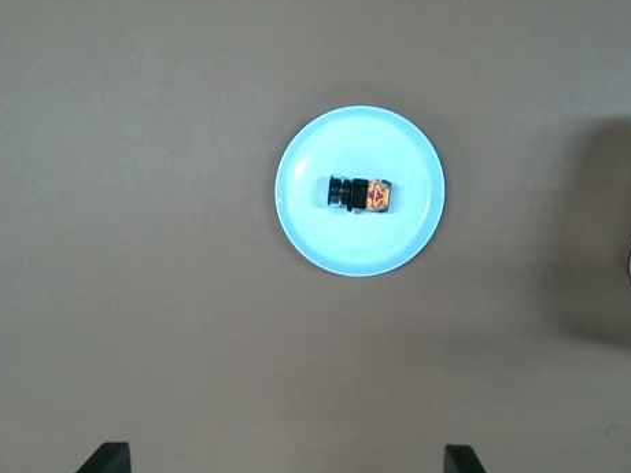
the light-blue plate measured width: 184 mm.
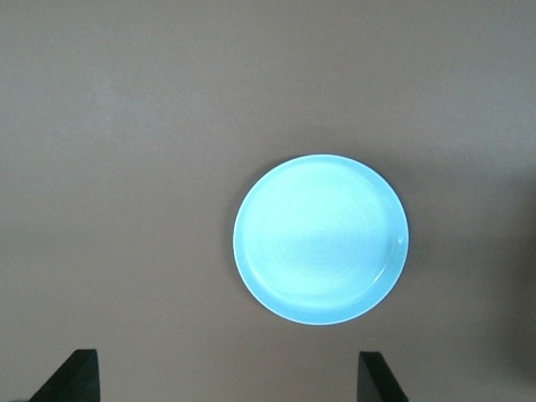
the blue plate measured width: 186 mm.
